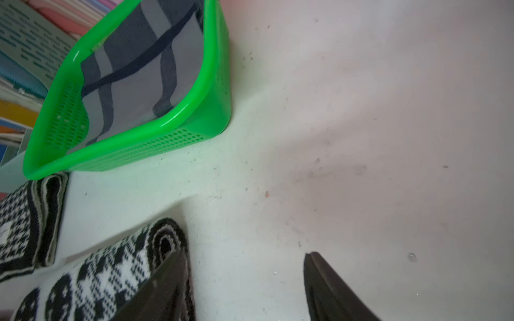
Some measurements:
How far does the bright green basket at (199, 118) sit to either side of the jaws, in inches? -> For the bright green basket at (199, 118): 2 inches to the left.
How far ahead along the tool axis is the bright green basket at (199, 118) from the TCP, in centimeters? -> 13 centimeters.
